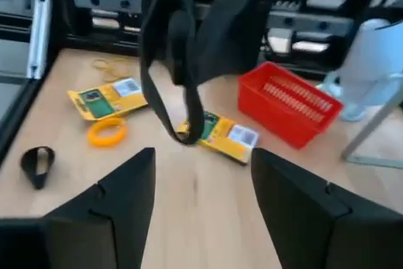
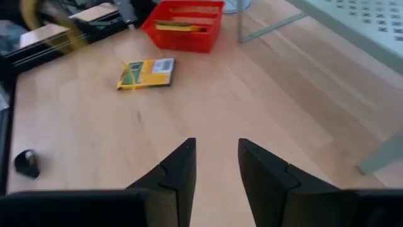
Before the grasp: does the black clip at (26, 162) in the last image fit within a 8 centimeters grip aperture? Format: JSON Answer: {"result": true}
